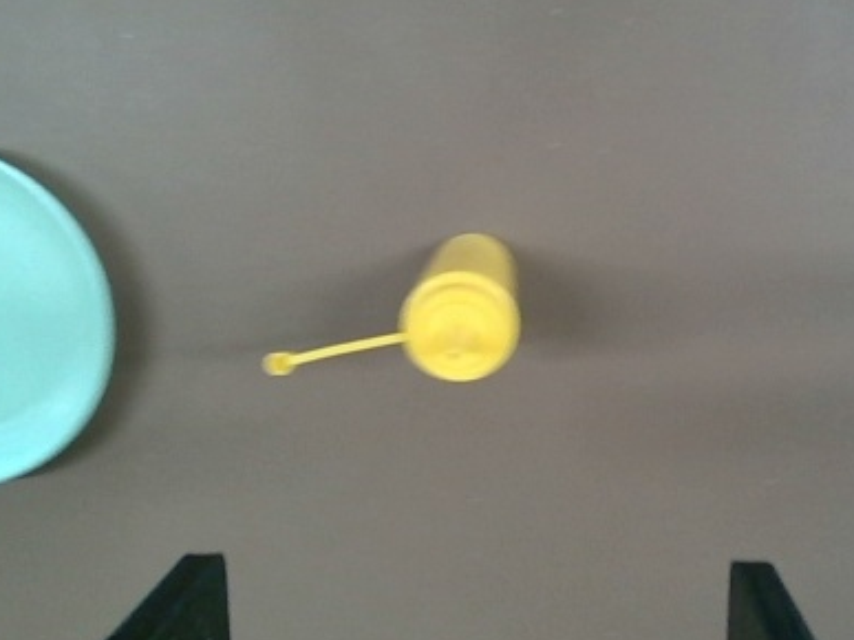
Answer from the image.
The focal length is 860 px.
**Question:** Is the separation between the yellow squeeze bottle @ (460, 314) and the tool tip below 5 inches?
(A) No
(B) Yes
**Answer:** A

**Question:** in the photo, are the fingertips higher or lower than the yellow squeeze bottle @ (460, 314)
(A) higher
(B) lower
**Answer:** B

